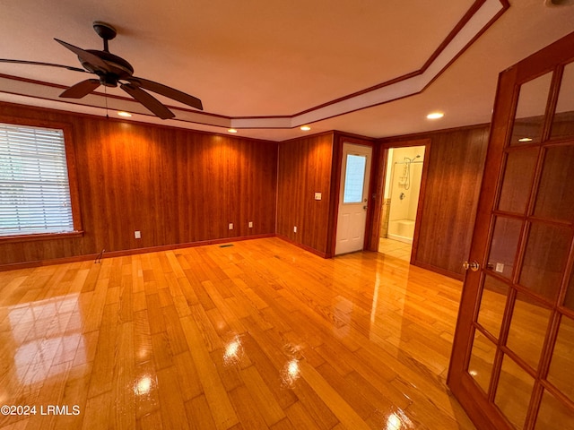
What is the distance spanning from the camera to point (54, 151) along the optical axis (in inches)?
127

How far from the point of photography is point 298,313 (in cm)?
240

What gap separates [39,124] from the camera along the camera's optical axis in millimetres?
3078

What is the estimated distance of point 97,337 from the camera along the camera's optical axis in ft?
6.39

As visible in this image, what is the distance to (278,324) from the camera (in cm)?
220

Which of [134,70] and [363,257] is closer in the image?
[134,70]

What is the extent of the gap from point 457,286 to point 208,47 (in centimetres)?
398

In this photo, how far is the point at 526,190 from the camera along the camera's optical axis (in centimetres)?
114

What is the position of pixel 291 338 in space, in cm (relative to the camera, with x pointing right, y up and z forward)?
(4, -109, 202)

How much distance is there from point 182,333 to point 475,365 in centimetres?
218

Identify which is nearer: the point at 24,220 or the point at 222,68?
the point at 222,68

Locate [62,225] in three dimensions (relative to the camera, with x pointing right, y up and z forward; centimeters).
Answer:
(-333, -15, 340)

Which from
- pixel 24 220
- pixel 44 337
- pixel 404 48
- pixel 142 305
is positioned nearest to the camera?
pixel 404 48

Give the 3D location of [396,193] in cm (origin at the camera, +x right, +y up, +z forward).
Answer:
(290, 58, 605)

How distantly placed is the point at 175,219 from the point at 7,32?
295 cm

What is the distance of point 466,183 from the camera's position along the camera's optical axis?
321 centimetres

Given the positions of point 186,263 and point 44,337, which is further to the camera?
point 186,263

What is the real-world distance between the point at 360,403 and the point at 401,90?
8.18ft

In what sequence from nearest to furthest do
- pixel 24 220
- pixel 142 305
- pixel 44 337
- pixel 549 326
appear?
1. pixel 549 326
2. pixel 44 337
3. pixel 142 305
4. pixel 24 220

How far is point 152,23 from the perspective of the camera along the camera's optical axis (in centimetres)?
149

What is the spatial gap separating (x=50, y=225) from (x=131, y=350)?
9.30 feet

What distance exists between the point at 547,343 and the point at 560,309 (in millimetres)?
177

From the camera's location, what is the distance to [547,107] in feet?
3.42
